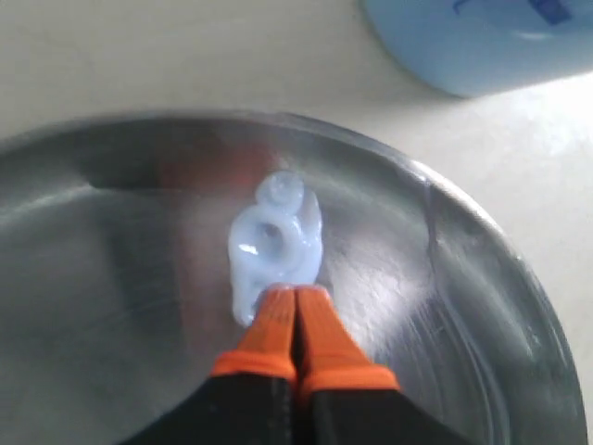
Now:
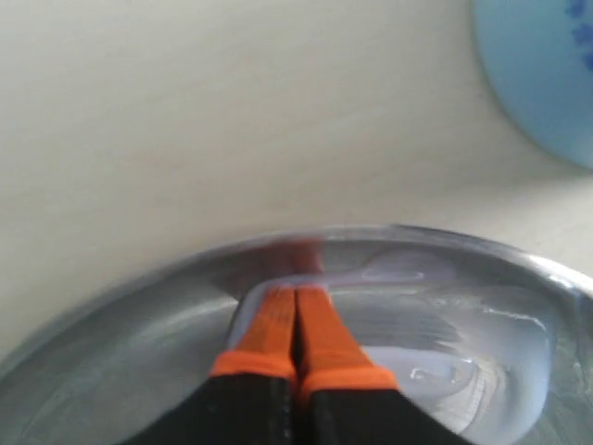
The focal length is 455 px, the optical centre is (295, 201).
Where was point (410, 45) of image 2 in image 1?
out of view
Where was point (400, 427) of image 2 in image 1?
on the gripper
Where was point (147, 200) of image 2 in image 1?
[38, 80]
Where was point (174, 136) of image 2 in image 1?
[70, 19]
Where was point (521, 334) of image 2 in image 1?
[386, 228]
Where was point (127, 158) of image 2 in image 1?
[18, 34]
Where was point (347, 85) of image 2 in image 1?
out of view
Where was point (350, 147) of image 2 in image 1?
[246, 53]
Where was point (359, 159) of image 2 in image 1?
[254, 65]
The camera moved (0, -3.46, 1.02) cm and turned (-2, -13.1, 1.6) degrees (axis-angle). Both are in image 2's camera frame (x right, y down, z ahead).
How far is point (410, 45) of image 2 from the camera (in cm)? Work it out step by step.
In image 1: out of view, so can't triangulate
Depth by eye ≈ 12.5 cm
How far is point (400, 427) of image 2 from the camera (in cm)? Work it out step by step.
In image 1: it moves with the camera, so can't triangulate
Depth by eye ≈ 6.3 cm
